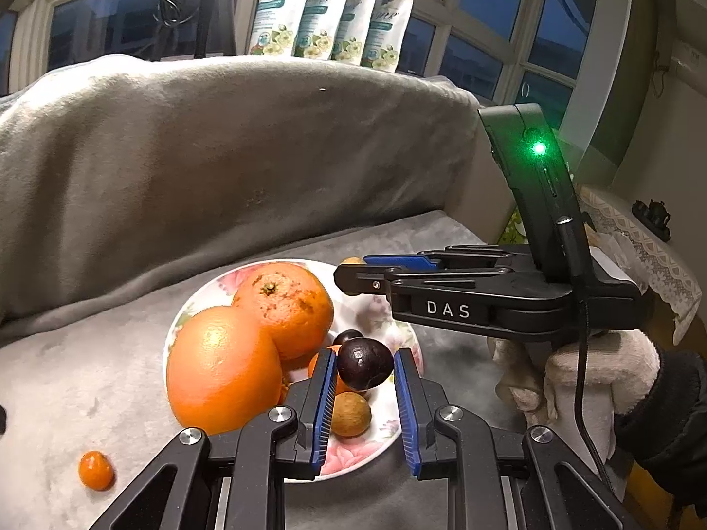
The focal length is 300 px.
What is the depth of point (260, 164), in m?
0.244
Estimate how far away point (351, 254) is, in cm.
32.6
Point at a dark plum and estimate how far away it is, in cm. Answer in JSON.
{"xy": [365, 363], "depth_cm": 11.7}
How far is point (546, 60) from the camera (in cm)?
122.4
